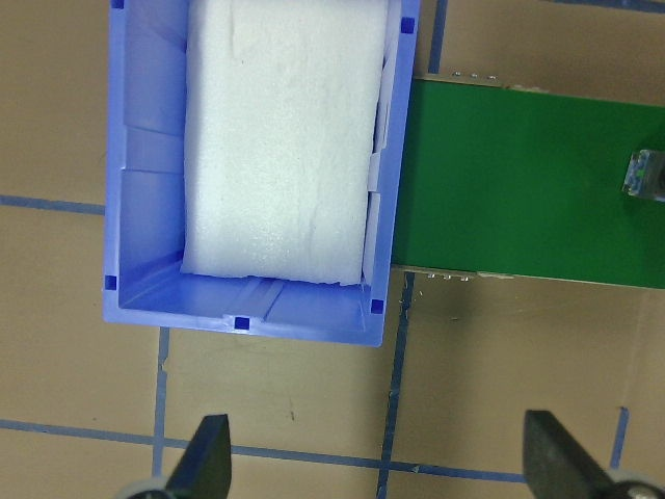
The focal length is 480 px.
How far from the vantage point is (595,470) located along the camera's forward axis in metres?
0.111

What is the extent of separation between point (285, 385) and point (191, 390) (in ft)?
0.316

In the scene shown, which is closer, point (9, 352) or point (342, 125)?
point (342, 125)

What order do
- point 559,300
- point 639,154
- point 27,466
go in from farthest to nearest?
point 27,466
point 559,300
point 639,154

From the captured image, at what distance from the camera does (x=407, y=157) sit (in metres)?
0.389

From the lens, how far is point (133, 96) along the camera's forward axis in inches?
13.21

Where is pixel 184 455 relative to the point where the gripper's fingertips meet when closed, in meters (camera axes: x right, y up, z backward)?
(-0.050, 0.006, 0.039)

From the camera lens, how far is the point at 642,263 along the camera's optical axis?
398 millimetres

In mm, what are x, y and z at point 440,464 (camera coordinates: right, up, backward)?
(109, -222, -503)

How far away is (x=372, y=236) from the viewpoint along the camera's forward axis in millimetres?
361

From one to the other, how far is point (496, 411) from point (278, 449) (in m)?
0.228

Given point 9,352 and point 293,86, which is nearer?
point 293,86

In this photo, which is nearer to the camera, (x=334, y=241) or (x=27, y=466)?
(x=334, y=241)

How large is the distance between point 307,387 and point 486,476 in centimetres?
21.2

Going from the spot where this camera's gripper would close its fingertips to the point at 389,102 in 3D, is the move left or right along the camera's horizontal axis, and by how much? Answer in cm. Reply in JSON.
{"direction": "right", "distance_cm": 2.5}

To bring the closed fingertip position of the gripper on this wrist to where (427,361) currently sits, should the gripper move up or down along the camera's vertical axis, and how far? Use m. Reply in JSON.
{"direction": "down", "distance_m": 0.054}

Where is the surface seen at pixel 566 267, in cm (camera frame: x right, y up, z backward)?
(19.1, -1.3, -39.8)

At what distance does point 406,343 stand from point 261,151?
0.235 meters

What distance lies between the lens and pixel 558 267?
398 mm

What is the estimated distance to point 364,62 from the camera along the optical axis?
1.365 ft

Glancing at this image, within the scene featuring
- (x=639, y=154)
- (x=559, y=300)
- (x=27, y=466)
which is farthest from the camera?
(x=27, y=466)

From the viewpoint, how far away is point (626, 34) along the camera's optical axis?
1.450 ft

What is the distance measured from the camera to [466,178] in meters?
0.391

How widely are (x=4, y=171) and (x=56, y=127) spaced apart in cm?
6.8

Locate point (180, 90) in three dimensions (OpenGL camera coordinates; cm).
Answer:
(-13.4, 13.8, -41.6)

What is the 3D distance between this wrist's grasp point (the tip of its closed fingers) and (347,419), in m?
0.356

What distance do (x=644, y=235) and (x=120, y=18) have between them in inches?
16.82
